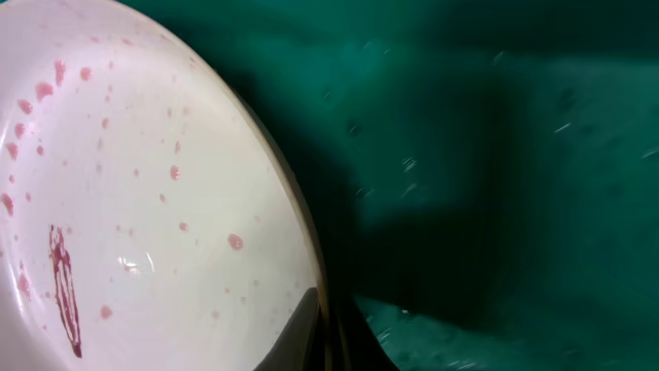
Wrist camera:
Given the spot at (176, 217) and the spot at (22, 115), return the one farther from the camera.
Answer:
The spot at (22, 115)
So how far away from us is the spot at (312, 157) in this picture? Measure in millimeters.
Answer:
105 mm
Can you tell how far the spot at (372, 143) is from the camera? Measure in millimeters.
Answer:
97 mm
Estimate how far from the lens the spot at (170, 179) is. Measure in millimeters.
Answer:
110 mm
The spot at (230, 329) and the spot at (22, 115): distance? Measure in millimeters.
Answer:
120 mm
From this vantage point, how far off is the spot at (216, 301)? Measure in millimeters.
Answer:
112 mm
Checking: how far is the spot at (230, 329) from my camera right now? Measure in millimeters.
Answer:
112 mm
